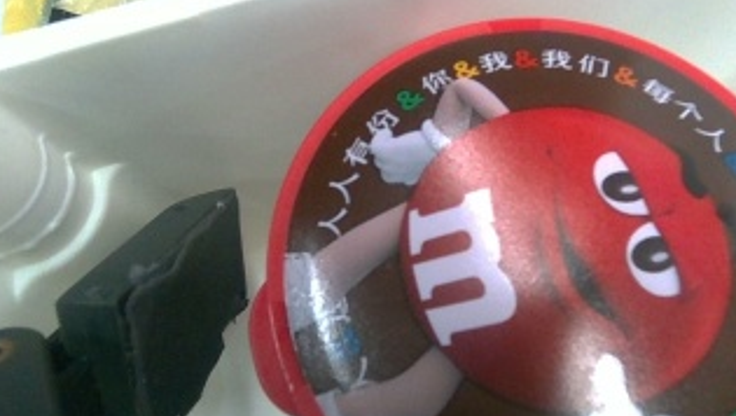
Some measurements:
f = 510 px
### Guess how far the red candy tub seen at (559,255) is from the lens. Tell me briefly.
That's 2.0 inches.

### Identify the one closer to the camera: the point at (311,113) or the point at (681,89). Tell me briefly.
That's the point at (681,89).

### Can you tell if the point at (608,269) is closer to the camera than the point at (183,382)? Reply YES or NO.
YES.

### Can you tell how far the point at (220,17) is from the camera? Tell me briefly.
Approximately 2.6 inches.

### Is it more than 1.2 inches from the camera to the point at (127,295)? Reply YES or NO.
YES.

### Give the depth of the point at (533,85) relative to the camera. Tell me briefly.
It's about 2.4 inches away.

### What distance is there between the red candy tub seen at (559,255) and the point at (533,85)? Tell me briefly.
Just about 0.9 inches.

